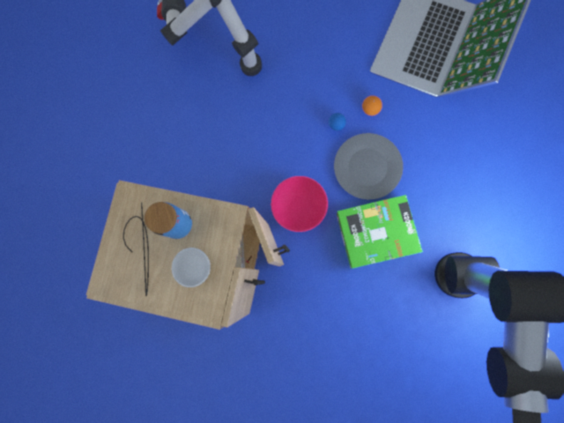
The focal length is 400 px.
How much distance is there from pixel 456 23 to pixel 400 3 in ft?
0.617

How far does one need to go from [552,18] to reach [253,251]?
1206mm

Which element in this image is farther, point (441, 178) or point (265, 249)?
point (441, 178)

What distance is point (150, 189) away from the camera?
37.41 inches

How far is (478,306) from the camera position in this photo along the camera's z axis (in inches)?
46.18

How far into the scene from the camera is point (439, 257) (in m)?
1.202

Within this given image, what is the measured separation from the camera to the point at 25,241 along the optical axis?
1303mm

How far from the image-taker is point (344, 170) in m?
1.254

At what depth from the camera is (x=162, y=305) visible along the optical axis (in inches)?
35.70

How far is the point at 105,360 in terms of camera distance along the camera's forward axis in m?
1.226

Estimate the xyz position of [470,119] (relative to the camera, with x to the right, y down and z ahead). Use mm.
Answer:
(586, -287, 1260)

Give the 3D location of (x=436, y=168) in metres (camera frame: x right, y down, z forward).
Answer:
(0.475, -0.131, 1.244)

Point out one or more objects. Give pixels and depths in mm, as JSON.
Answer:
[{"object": "bowl", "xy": [299, 204], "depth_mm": 1253}, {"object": "box", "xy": [378, 232], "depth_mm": 1167}, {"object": "plate", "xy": [368, 166], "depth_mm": 1256}]

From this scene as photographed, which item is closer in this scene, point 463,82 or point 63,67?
point 463,82

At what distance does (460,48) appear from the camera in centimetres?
126.9

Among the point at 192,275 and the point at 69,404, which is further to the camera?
the point at 69,404

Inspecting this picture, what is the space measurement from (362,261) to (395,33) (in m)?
0.745

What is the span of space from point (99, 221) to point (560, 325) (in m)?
1.415
